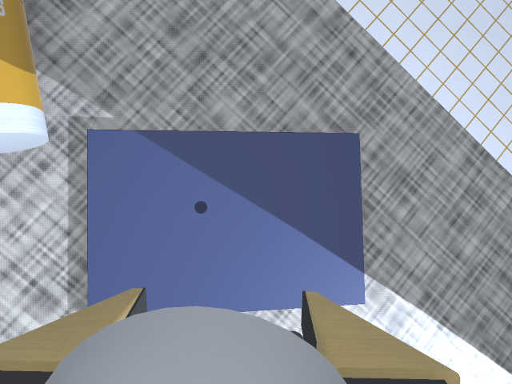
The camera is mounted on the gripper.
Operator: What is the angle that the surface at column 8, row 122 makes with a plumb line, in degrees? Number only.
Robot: 52
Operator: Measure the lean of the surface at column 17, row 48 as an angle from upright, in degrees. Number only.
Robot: 27
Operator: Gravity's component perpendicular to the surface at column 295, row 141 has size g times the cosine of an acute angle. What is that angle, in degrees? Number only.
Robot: 0
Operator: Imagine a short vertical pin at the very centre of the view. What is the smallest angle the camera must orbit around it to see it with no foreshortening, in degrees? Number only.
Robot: 80
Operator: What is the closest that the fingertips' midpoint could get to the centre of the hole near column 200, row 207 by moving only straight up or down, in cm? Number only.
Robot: 3
